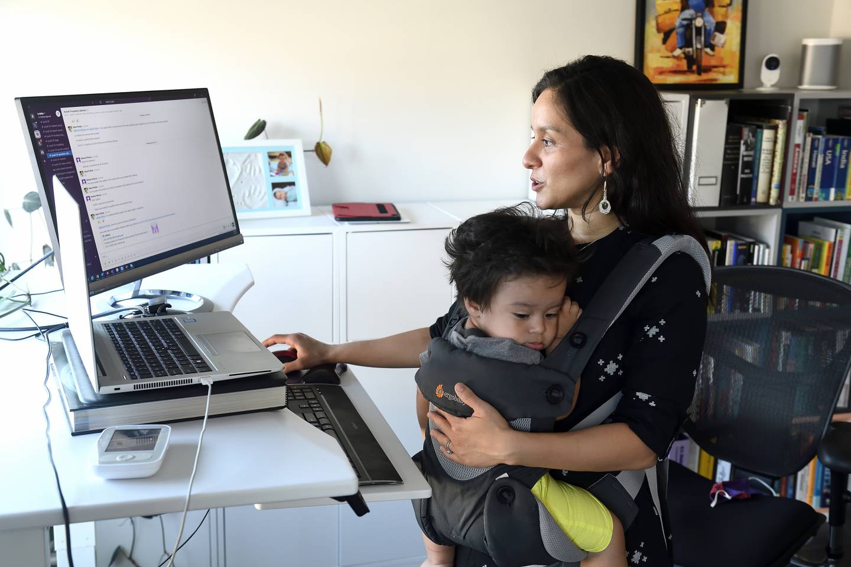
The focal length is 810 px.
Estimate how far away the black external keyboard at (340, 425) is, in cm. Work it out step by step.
Endpoints: (301, 383), (395, 484)
Actual span ~ 21.7 cm
Apparent span = sqrt((395 - 301)**2 + (484 - 383)**2) = 138 px
Depth = focal length * actual span / apparent span = 810 * 21.7 / 138 = 127.4 cm
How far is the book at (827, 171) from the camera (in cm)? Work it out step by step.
Endpoints: (832, 135), (825, 200)
Actual span ~ 23.1 cm
Apparent span = sqrt((832 - 825)**2 + (200 - 135)**2) = 65 px
Depth = focal length * actual span / apparent span = 810 * 23.1 / 65 = 287.9 cm
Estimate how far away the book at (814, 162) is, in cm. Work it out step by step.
Endpoints: (818, 132), (811, 201)
Actual span ~ 24.0 cm
Apparent span = sqrt((818 - 811)**2 + (201 - 132)**2) = 69 px
Depth = focal length * actual span / apparent span = 810 * 24.0 / 69 = 281.7 cm
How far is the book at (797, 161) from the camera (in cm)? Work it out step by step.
Endpoints: (802, 110), (792, 201)
Actual span ~ 31.7 cm
Apparent span = sqrt((802 - 792)**2 + (201 - 110)**2) = 92 px
Depth = focal length * actual span / apparent span = 810 * 31.7 / 92 = 279.1 cm
